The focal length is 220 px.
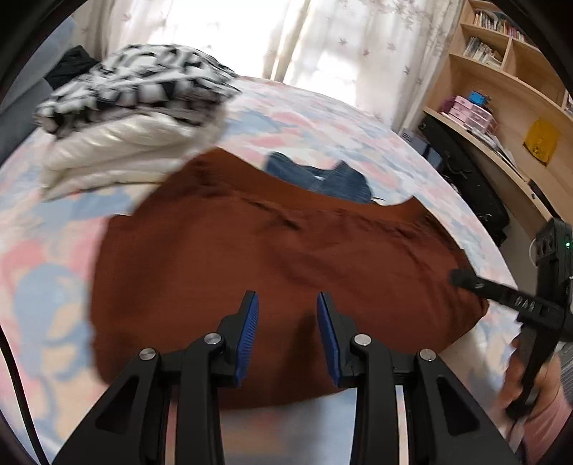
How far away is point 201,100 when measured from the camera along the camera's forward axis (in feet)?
0.703

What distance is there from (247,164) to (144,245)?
0.139m

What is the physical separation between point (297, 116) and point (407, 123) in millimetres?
998

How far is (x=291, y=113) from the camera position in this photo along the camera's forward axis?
57.4 cm

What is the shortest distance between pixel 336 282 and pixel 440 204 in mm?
496

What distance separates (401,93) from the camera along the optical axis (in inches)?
35.37

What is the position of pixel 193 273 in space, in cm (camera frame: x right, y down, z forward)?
(-6.8, 2.2, 15.3)

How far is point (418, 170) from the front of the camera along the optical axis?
60.2 centimetres

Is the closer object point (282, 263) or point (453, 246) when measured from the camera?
point (282, 263)

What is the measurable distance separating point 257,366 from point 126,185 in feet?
0.873

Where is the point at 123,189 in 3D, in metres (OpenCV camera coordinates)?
(-0.208, -0.069, 0.221)

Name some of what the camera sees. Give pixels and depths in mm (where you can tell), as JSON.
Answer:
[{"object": "bed cover", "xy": [47, 279]}, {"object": "black-and-white patterned cloth", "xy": [136, 82], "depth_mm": 149}, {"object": "rust-brown garment", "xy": [272, 272], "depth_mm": 172}]

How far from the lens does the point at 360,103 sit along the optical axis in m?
1.082

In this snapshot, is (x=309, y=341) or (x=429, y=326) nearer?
(x=309, y=341)

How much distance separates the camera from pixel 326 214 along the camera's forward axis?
243mm

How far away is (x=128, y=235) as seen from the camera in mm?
149

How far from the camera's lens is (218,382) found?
62 millimetres

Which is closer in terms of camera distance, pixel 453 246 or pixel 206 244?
pixel 206 244
